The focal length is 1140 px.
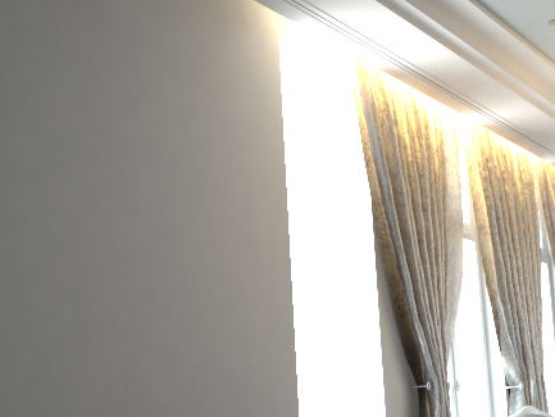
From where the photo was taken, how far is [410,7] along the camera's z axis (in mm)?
8268

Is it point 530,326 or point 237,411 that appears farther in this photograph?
point 530,326

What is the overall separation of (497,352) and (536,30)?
12.2ft

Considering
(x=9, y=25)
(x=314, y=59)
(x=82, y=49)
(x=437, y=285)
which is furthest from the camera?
(x=437, y=285)

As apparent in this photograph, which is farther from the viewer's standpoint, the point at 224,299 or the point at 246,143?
the point at 246,143

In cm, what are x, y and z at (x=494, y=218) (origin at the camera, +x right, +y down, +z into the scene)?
(222, 10, 1154)

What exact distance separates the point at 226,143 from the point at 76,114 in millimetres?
1490

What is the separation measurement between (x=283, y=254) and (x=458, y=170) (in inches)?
132

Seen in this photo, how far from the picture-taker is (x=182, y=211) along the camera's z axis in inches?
282

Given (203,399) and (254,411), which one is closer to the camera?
(203,399)

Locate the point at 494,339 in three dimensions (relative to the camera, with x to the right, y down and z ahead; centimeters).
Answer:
(226, 136, 1171)

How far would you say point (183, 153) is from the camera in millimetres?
7269

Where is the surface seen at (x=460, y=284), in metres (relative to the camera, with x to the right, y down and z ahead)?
(1.71, 0.71, 10.50)

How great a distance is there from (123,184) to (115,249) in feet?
1.33

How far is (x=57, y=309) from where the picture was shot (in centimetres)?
607

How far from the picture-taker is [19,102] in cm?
607

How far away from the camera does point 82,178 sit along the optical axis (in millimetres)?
6400

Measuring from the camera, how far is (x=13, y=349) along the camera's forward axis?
5.76 metres

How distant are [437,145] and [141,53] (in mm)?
4239

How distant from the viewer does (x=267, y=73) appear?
832cm

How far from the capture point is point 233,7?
805 cm

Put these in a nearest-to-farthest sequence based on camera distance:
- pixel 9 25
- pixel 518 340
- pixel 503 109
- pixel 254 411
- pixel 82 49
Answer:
1. pixel 9 25
2. pixel 82 49
3. pixel 254 411
4. pixel 503 109
5. pixel 518 340

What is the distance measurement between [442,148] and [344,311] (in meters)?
2.15
